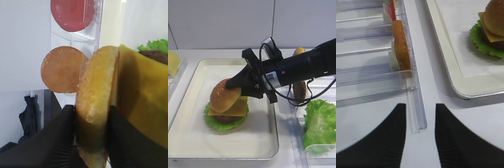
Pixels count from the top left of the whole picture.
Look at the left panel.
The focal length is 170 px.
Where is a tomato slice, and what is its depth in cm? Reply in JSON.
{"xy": [71, 14], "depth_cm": 30.5}
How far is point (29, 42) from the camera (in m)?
0.714
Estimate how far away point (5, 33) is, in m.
0.670
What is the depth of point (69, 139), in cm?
10.1
